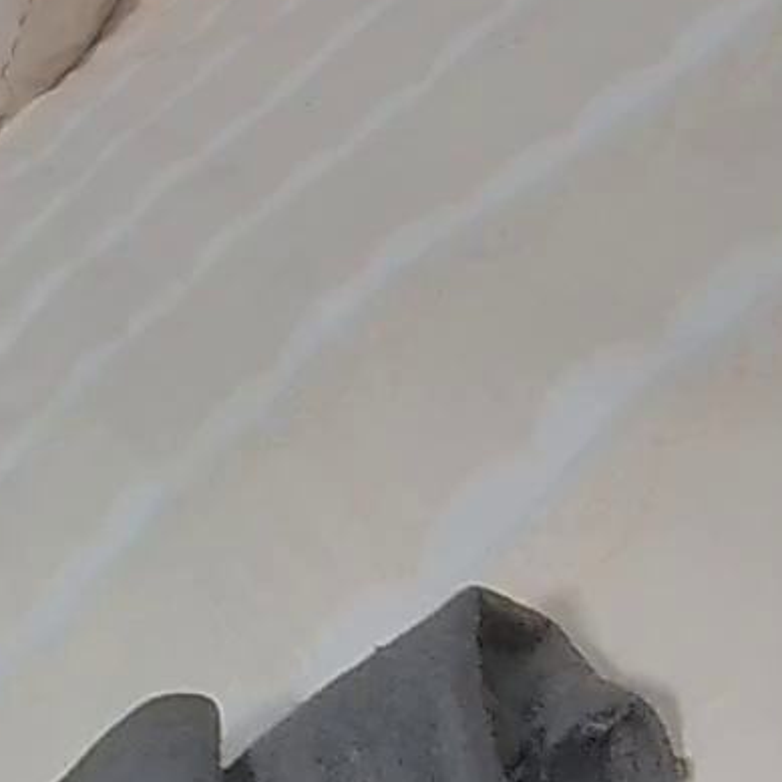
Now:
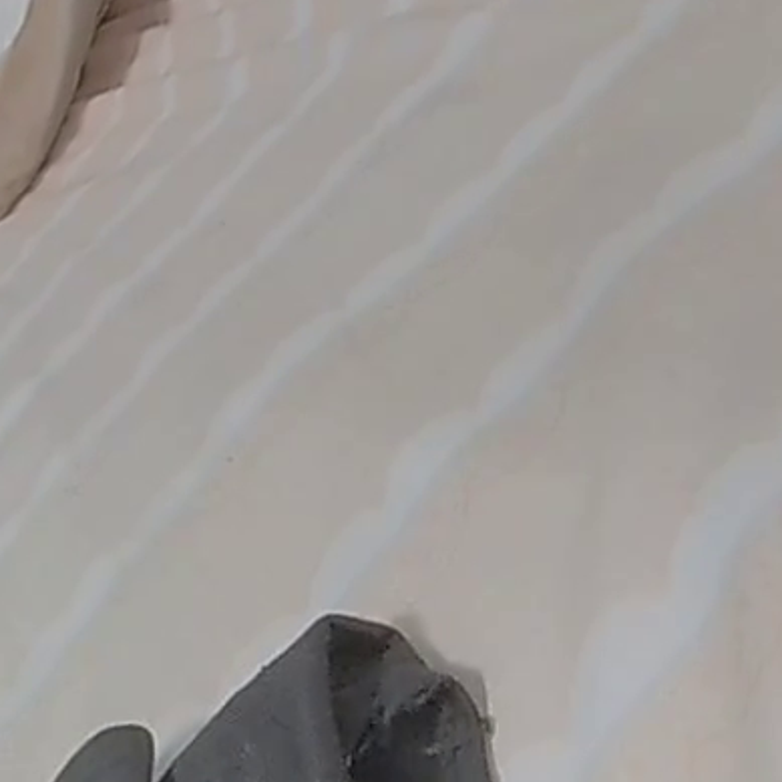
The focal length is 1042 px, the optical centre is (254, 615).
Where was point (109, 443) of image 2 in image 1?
[159, 341]
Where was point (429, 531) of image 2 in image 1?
[602, 491]
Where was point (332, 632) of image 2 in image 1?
[478, 612]
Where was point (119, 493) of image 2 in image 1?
[169, 402]
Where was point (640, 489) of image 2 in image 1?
out of view
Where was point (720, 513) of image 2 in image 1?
out of view
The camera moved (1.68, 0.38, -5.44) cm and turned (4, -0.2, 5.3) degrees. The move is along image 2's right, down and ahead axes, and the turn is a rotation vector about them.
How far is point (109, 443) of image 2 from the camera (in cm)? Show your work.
In image 1: (159, 341)
Lens distortion: small
With the camera's turn undone = (159, 341) rotated by (-4, 0.2, -5.3) degrees = (143, 427)
Shift in x = 143 - 109 = 34 px
Pixels from centre = 143 - 254 = -111 px
Depth = (focal length * move right - pixels from centre * move ahead) / shift = (1042 * 1.68 - (-111) * (-5.44)) / 34 = (1750.56 - 603.84) / 34 = 1146.72 / 34 = 33.7 cm
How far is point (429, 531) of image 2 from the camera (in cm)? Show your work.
In image 1: (602, 491)
Lens distortion: too large to triangulate
Depth by eye ~ 21.2 cm
